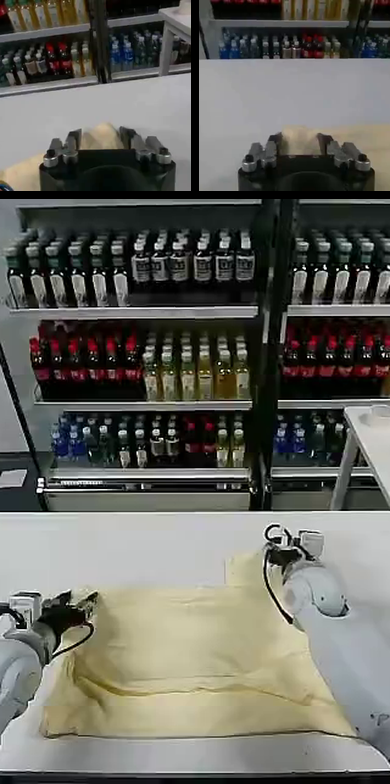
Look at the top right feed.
Order the spot at pixel x=308, y=65 and the spot at pixel x=306, y=28 by distance to the camera: which is closest?
The spot at pixel x=308, y=65
From where this photo was taken, how far away is the spot at pixel x=299, y=35 in inches? Round it.
51 inches
Identify whichever of the spot at pixel x=250, y=75 and the spot at pixel x=331, y=120 lies farther from the camera.
The spot at pixel x=250, y=75
Estimate the camera's range to the spot at pixel x=374, y=168. Give it in inches. Round it.
8 inches
